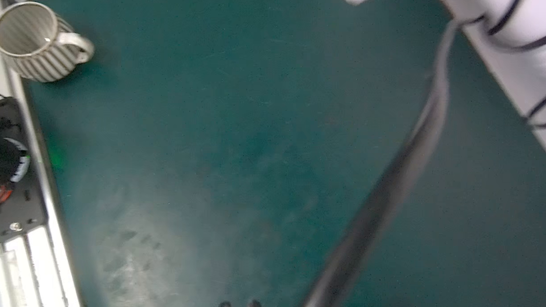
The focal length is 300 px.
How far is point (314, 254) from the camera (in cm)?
42.5
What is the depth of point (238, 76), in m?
0.507
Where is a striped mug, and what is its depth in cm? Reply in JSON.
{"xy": [42, 47], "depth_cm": 46.2}
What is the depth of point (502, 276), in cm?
42.2
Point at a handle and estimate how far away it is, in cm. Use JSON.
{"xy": [68, 38], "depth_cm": 44.0}
